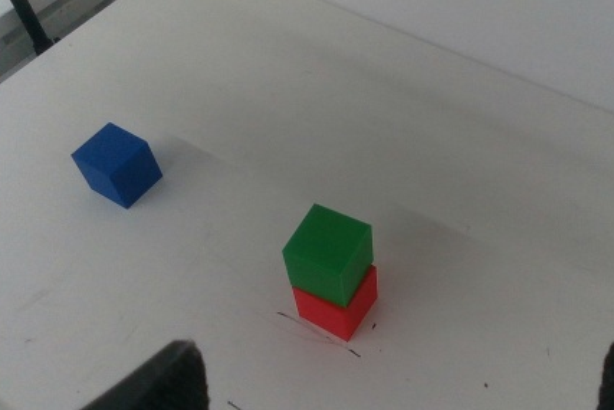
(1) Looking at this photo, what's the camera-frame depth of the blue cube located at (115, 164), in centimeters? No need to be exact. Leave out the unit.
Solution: 60
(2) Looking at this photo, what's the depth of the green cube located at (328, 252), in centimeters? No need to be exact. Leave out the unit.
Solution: 47
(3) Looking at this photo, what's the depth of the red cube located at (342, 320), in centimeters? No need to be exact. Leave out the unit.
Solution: 51
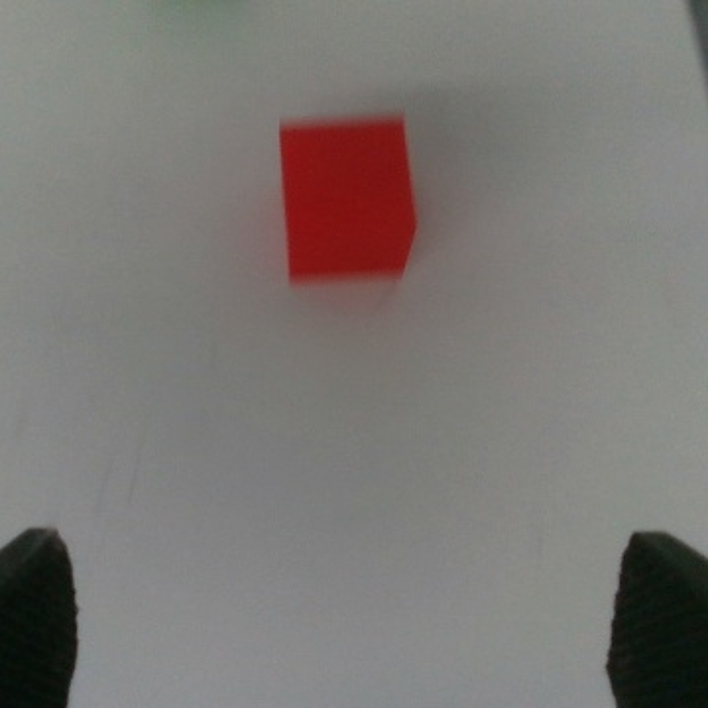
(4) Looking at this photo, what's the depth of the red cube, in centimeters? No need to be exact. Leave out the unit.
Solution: 34
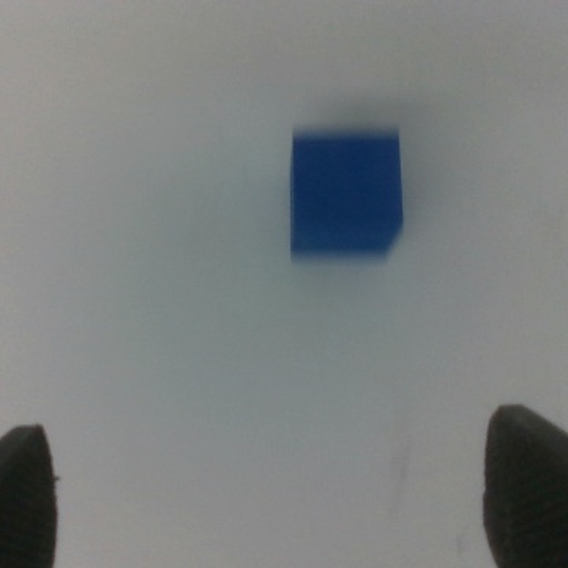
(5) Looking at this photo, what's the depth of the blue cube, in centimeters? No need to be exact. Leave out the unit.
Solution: 30
